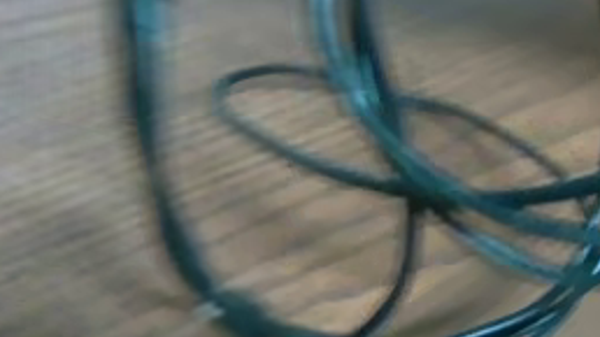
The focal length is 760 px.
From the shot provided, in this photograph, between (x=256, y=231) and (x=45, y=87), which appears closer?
(x=256, y=231)

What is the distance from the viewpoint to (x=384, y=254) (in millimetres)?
308

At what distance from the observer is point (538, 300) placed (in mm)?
301

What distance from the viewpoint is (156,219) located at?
0.30m

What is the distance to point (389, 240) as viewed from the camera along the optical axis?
0.31 m

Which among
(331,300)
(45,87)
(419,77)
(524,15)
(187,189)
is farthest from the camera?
(524,15)

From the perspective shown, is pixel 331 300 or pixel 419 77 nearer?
pixel 331 300

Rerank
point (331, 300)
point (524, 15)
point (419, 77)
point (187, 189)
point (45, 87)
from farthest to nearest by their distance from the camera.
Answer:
point (524, 15)
point (419, 77)
point (45, 87)
point (187, 189)
point (331, 300)

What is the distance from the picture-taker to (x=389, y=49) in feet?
1.26

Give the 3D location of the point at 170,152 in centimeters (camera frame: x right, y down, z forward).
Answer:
(-5.1, -0.6, 32.6)

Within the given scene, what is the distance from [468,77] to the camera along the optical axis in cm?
38.1

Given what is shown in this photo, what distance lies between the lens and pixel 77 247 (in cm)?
29.3

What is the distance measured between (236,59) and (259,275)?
0.12 metres

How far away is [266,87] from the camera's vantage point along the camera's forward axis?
35.7 centimetres

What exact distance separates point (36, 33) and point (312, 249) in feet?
0.51

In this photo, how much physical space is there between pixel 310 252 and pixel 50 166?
10.5 cm

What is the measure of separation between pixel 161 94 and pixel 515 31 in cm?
19.2

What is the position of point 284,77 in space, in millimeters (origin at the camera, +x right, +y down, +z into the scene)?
(-5, -41, 362)

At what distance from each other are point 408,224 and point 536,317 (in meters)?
0.07

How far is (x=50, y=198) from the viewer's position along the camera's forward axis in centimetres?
30.5

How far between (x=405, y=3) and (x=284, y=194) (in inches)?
5.81

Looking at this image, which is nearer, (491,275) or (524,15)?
(491,275)

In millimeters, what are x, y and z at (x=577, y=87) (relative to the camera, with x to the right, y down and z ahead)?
(148, -44, 390)
